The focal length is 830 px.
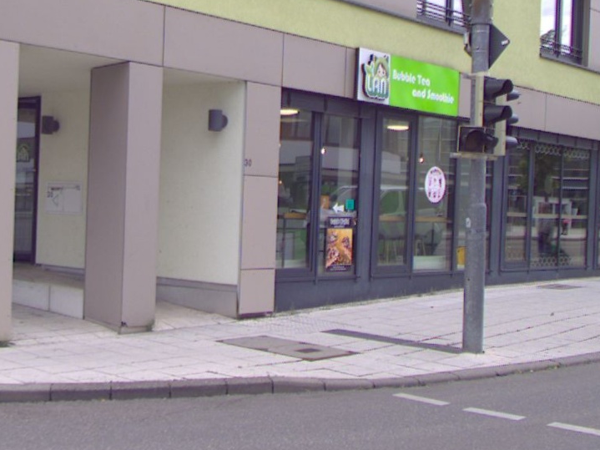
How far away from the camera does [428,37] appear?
14.2 metres

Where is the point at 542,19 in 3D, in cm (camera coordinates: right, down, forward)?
(553, -460, 2017)

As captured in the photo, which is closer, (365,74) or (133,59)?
(133,59)

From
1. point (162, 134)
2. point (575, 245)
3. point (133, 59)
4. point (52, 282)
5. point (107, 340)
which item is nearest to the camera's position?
point (107, 340)

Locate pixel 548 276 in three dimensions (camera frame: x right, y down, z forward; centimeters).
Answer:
(497, 101, 1776)

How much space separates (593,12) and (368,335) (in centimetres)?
1168

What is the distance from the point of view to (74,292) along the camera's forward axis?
34.6 feet

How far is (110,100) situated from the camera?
33.2ft

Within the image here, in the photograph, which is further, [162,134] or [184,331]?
[162,134]

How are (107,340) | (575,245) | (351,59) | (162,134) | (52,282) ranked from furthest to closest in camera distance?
(575,245), (351,59), (162,134), (52,282), (107,340)

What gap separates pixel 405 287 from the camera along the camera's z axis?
14223 mm

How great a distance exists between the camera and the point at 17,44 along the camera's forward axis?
28.4 ft

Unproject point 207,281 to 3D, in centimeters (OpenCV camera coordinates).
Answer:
(-132, 77, 1166)

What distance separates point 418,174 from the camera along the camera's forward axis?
17.6m

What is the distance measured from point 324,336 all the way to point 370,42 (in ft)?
16.4

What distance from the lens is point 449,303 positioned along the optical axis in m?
13.1

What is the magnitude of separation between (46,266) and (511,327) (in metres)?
6.97

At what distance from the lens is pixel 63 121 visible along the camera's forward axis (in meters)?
12.9

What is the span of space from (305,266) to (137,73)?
13.4 ft

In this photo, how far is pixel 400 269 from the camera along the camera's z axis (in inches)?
558

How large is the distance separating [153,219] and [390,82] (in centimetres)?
489

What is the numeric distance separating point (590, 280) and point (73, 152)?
1048 centimetres
